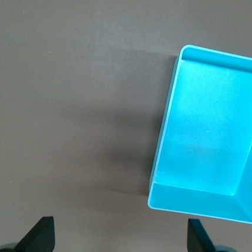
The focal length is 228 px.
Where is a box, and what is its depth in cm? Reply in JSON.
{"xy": [212, 129], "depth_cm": 51.8}
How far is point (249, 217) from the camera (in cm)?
48.8
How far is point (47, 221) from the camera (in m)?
0.140
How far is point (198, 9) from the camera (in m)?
0.451
